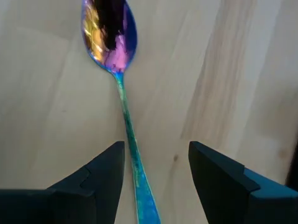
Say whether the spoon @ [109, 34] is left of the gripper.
Yep.
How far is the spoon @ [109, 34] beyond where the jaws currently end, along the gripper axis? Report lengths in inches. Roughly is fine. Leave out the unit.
2
